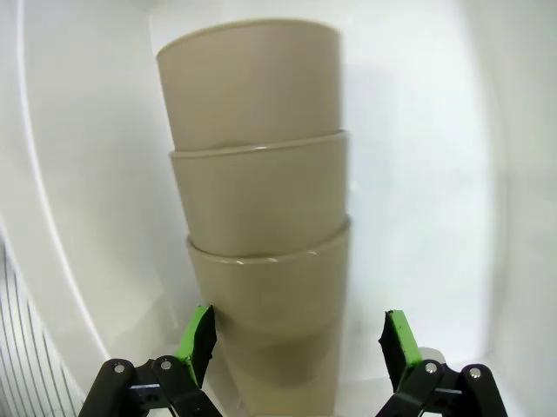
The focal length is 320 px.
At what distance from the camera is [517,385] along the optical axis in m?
0.227

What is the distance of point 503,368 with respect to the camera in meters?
0.241

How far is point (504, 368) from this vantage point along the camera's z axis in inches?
9.45
